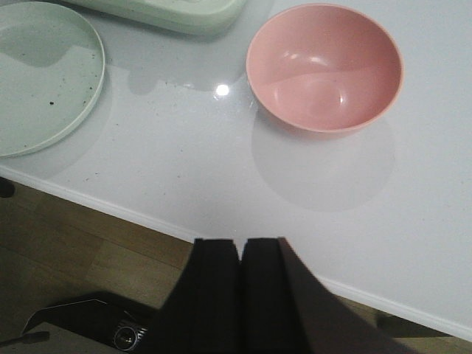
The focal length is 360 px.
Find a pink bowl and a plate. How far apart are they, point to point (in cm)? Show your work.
Pink bowl: pixel (323, 66), depth ≈ 36.3 cm
Plate: pixel (51, 48), depth ≈ 39.6 cm
Offset across the image ≈ 28.7 cm
Depth offset = 39.6 − 36.3 = 3.3 cm
Distance = √(offset across the image² + depth offset²) = √(28.7² + 3.3²) = 28.9 cm
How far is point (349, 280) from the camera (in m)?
0.308
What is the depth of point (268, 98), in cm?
35.1
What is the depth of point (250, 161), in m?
0.350
